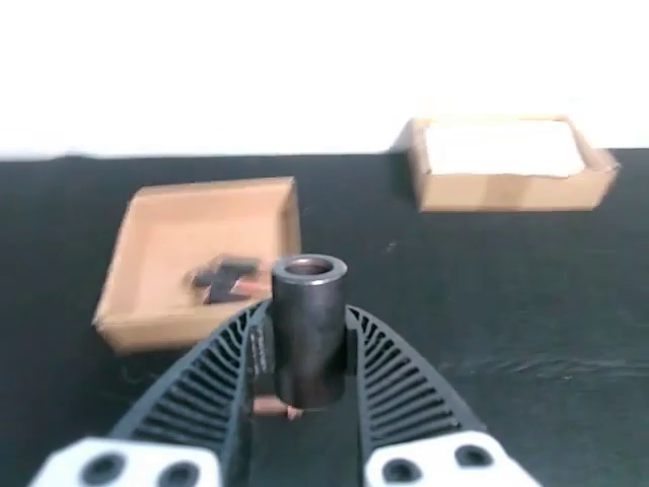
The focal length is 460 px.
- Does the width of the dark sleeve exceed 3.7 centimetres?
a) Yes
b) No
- b)
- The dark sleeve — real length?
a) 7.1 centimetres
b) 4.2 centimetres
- b)
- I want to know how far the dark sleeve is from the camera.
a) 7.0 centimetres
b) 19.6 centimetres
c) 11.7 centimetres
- c)
